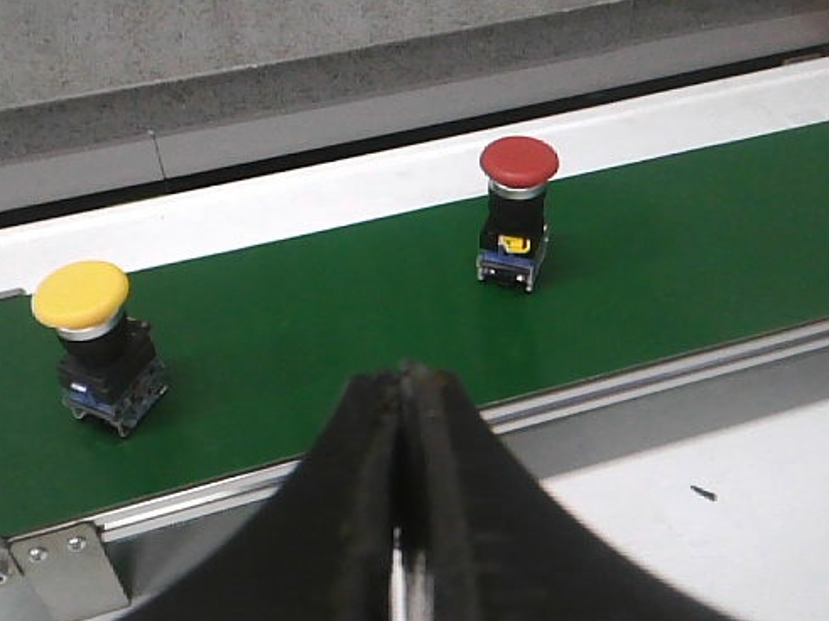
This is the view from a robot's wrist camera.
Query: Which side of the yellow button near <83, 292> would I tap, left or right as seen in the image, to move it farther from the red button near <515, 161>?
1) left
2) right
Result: 2
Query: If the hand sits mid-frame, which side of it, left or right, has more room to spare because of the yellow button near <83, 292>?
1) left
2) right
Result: 2
